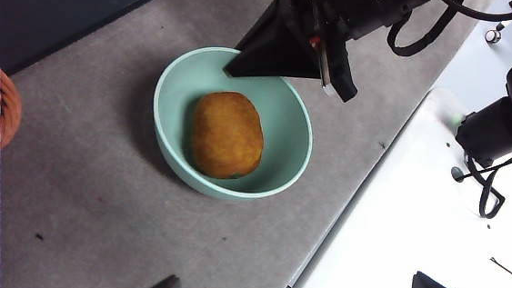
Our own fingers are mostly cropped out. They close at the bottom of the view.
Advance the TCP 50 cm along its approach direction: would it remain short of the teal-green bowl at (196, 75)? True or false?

False

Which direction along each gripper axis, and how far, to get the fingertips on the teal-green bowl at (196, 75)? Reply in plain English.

Using the gripper's own axes, the move from the fingertips to the teal-green bowl at (196, 75) is 7.8 cm to the left, 3.9 cm up and 22.2 cm forward.

